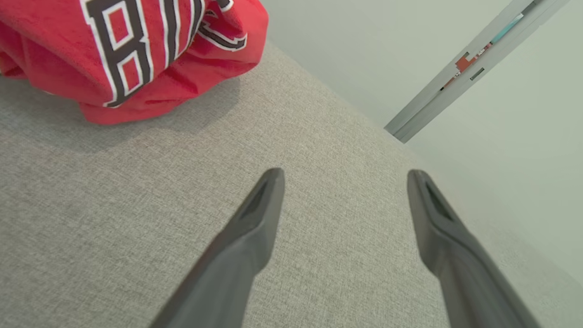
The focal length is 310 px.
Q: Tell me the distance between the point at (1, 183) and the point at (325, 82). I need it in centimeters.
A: 65.0
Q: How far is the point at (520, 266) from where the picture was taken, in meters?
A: 0.408
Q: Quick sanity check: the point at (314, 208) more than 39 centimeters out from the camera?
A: no
